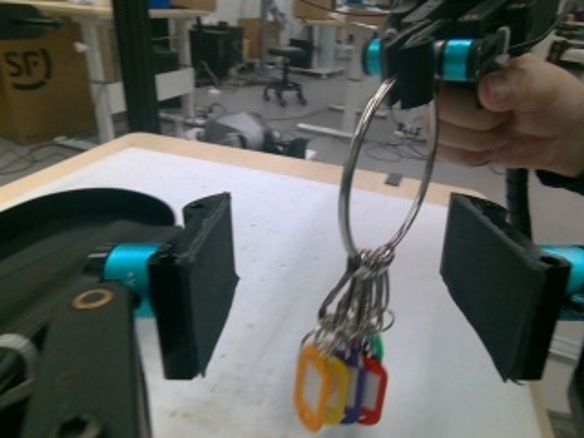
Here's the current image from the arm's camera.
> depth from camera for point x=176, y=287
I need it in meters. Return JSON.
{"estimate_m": 0.078}
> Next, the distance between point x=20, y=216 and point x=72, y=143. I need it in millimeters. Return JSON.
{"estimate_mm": 2136}
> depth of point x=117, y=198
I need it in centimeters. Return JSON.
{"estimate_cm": 40.1}
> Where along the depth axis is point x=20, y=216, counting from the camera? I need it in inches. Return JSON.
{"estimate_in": 14.4}
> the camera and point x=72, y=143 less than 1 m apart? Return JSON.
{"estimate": false}
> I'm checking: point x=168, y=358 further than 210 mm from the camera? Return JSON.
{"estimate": false}
